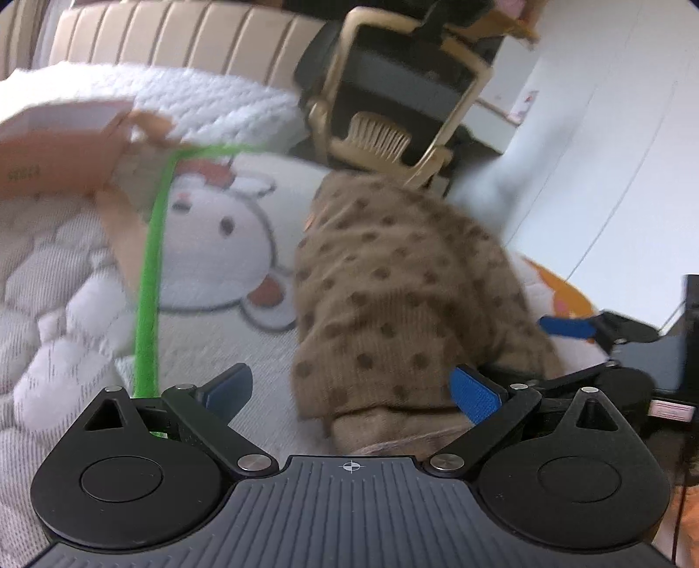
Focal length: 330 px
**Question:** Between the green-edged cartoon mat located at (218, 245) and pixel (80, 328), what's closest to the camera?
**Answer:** pixel (80, 328)

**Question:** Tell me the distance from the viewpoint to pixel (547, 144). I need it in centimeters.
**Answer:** 108.4

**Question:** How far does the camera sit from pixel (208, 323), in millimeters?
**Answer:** 195

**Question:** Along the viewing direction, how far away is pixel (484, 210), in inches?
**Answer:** 58.2

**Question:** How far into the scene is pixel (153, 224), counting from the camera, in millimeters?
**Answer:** 232

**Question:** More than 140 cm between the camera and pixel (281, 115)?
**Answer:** no

